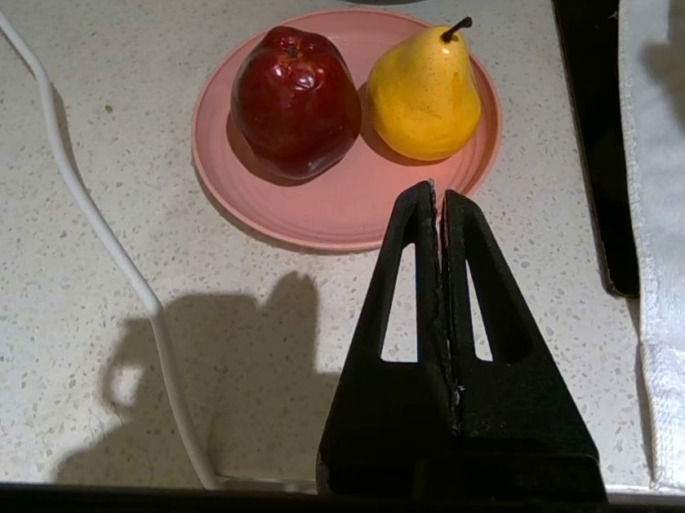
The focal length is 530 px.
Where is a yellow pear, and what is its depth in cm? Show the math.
Pixel: (425, 92)
Endpoints: (407, 39), (439, 160)
Apparent size = sqrt((439 - 407)^2 + (160 - 39)^2) = 125 px
Real size ≈ 7.1 cm
Depth = focal length * real size / apparent size = 530 * 7.1 / 125 = 30.1 cm
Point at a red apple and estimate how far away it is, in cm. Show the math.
Pixel: (295, 112)
Endpoints: (242, 64), (352, 145)
Apparent size = sqrt((352 - 242)^2 + (145 - 64)^2) = 137 px
Real size ≈ 7.2 cm
Depth = focal length * real size / apparent size = 530 * 7.2 / 137 = 27.9 cm
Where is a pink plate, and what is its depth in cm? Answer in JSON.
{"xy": [346, 210], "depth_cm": 31.7}
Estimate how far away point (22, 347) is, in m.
0.278
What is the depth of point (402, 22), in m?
0.384
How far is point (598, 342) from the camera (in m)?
0.291
